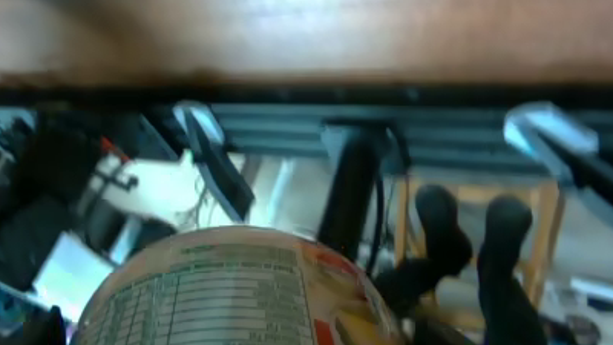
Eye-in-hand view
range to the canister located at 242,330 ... 2.9 inches.
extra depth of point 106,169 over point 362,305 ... 11.9 inches.
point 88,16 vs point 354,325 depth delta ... 8.6 inches.
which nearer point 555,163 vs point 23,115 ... Point 555,163.
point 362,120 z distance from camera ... 11.6 inches.
